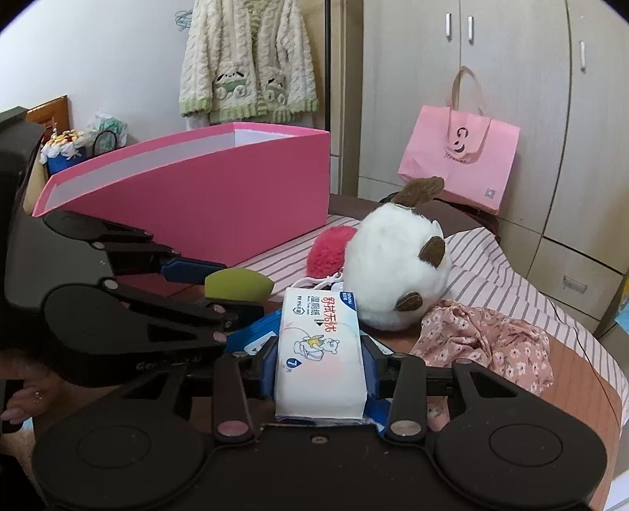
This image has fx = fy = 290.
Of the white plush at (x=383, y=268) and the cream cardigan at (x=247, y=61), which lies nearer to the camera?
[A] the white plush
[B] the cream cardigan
[A]
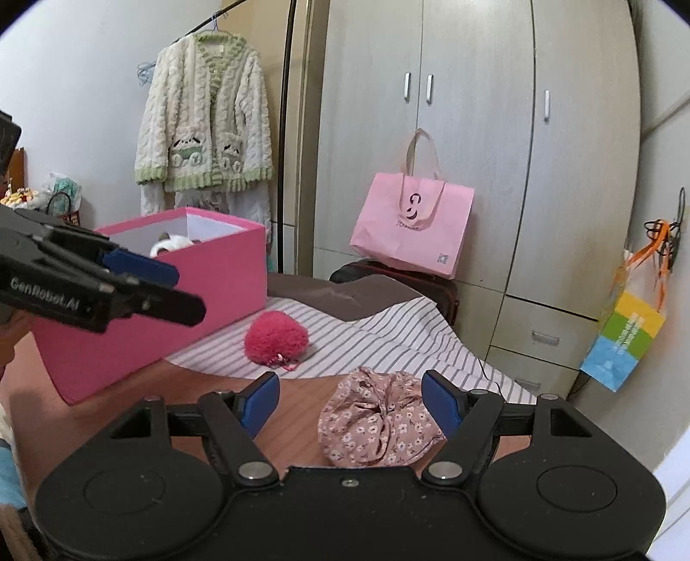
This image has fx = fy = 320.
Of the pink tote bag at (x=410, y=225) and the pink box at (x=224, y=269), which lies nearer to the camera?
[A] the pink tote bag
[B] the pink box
[B]
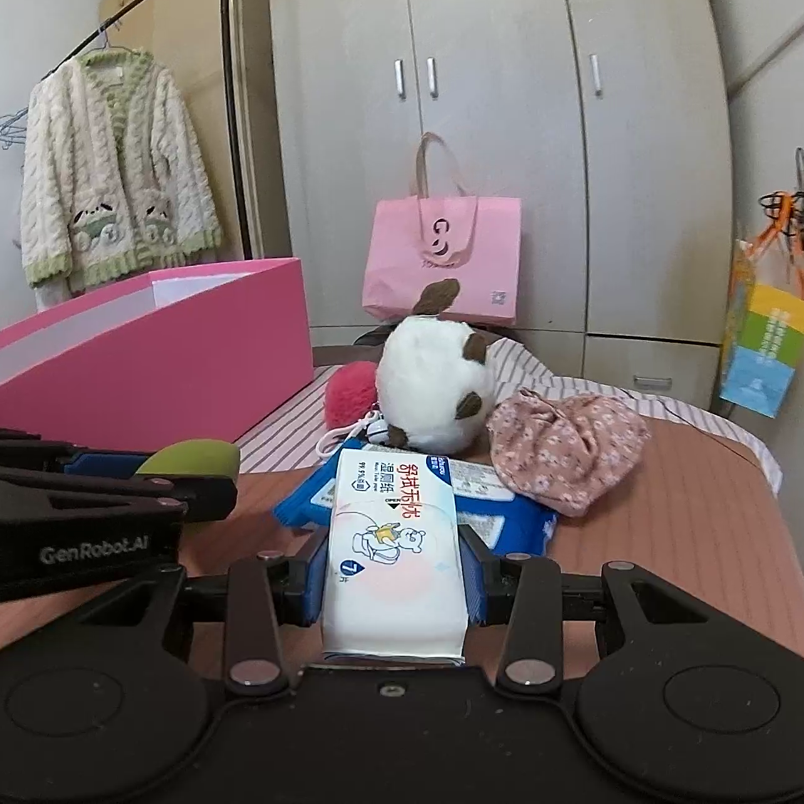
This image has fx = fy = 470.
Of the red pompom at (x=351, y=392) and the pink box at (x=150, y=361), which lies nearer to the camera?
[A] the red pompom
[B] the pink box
[B]
